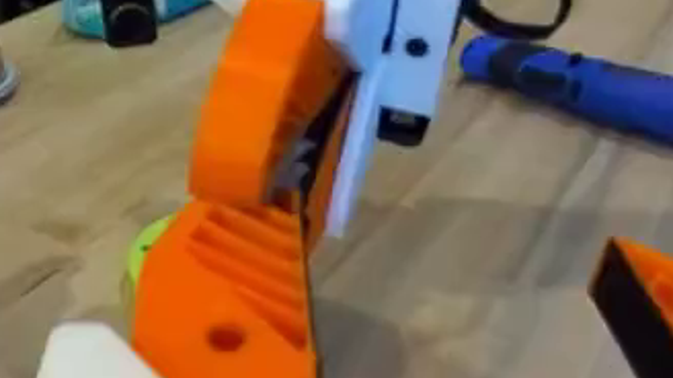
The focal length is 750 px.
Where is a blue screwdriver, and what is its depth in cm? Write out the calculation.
Position in the image: (657, 105)
Opposite edges: (607, 126), (624, 67)
Apparent span = √((624 - 607)² + (126 - 67)²) = 61 px
Real span ≈ 4.4 cm
Depth = focal length · real span / apparent span = 750 · 4.4 / 61 = 54.1 cm
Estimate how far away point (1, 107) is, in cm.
59.5
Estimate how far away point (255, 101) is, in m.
0.170
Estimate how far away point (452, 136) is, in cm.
56.1
